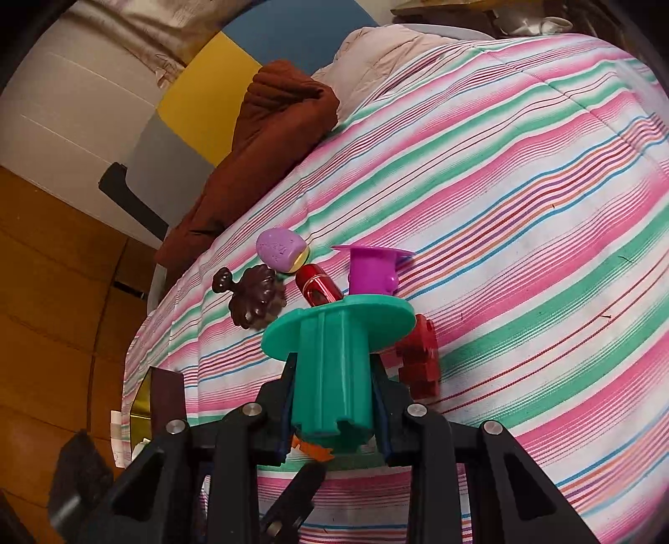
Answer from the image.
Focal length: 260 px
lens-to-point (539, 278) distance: 12 centimetres.
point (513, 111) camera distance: 15 centimetres.
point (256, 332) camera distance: 25 centimetres.
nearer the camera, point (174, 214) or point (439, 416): Point (439, 416).
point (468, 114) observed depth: 18 centimetres.
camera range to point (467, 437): 7 centimetres.
